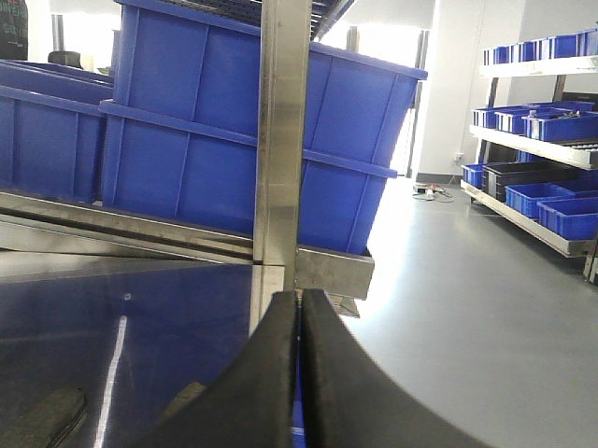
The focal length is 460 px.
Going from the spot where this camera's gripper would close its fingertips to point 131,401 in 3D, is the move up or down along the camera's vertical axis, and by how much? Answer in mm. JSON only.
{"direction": "down", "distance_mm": 127}

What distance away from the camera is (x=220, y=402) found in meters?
0.071

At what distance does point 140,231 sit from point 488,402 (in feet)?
4.419

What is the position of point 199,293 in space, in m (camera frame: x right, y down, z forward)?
(-0.123, 0.105, 0.574)

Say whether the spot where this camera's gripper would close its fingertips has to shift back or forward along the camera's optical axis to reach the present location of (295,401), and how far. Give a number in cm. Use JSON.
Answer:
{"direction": "back", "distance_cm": 3.9}

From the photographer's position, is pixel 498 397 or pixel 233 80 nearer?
pixel 233 80

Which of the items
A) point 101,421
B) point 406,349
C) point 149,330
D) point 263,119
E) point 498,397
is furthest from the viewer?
point 406,349

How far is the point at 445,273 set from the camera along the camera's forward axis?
258.2cm

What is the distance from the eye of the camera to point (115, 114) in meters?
0.700

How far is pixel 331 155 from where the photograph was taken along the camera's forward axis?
0.756 metres

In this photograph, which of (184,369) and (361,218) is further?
(361,218)

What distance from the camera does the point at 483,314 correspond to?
2.137 metres

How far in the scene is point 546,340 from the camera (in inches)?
76.60

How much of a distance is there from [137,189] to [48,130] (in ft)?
0.590

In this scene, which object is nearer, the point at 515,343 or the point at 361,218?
the point at 361,218

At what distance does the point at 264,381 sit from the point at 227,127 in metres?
0.668

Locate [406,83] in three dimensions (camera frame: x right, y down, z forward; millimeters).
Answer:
(173, -200, 733)

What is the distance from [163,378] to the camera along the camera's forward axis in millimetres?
409

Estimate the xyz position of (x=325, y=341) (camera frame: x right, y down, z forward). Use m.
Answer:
(0.005, 0.024, 0.085)

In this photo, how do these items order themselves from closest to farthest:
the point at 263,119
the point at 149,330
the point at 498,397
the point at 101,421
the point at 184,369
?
the point at 101,421 < the point at 184,369 < the point at 149,330 < the point at 263,119 < the point at 498,397

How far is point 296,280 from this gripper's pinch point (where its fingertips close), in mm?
625

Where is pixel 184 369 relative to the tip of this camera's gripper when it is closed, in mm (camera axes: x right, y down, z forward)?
(-104, 116, 303)

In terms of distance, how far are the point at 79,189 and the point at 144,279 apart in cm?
27.6

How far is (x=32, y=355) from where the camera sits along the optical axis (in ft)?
1.403

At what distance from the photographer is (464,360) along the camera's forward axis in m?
1.764

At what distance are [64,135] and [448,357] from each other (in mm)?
1558

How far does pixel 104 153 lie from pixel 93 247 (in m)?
0.154
